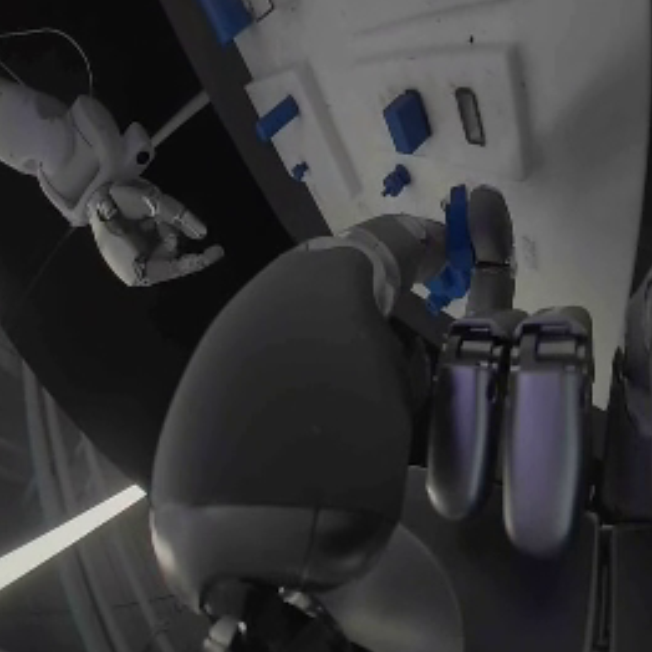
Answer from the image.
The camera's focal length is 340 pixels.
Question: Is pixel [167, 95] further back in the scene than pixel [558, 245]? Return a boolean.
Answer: True

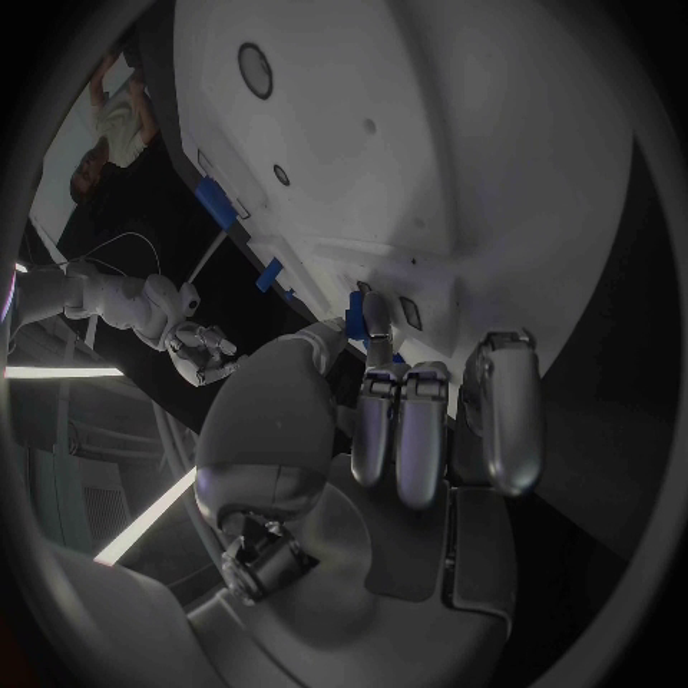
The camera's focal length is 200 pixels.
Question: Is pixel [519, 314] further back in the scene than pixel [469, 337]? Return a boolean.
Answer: False

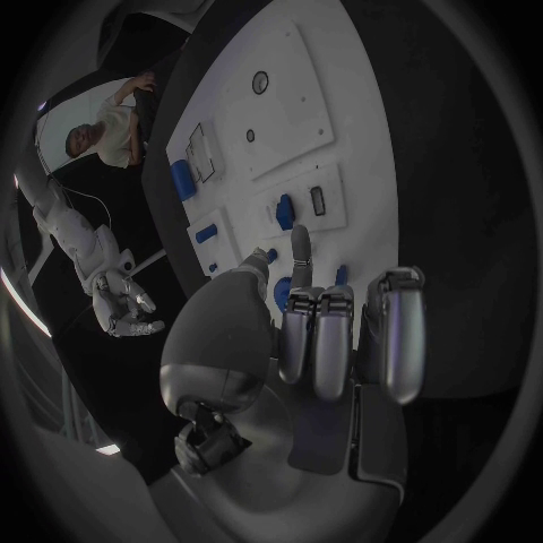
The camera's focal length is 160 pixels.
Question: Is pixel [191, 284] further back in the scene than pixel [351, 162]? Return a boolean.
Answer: True

